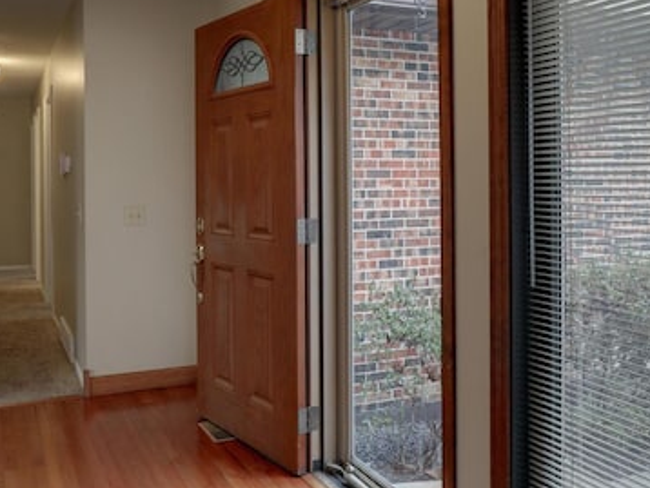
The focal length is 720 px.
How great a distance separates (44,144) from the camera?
23.1 feet

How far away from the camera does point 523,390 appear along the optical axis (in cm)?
190

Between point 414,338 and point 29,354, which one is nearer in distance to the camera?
point 414,338

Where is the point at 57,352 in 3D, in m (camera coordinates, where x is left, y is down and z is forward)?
(1.96, 0.79, 5.32)

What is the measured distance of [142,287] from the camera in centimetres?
437

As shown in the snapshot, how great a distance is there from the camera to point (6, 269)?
391 inches

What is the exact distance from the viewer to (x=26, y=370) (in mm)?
4798

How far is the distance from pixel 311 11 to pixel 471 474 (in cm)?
190

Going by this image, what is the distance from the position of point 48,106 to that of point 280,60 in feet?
14.0

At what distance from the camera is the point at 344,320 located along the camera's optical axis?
3.12 metres

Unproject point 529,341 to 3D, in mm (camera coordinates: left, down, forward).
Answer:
(-524, 250, 1886)

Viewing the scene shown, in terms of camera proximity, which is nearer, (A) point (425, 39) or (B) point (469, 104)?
(B) point (469, 104)

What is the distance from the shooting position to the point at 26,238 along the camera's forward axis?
9.99m

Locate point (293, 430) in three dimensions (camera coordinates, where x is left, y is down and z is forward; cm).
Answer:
(13, 78, 307)

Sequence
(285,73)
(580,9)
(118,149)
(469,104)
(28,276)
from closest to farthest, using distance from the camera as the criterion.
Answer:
1. (580,9)
2. (469,104)
3. (285,73)
4. (118,149)
5. (28,276)

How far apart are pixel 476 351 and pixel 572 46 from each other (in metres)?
0.85

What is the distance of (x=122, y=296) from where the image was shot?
431 cm

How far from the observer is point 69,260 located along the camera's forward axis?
5.08m

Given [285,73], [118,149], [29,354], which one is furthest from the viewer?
[29,354]

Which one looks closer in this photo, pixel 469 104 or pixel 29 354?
pixel 469 104

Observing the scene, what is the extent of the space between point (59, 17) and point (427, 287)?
3452 mm

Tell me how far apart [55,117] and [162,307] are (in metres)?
2.35

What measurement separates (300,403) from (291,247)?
65 centimetres
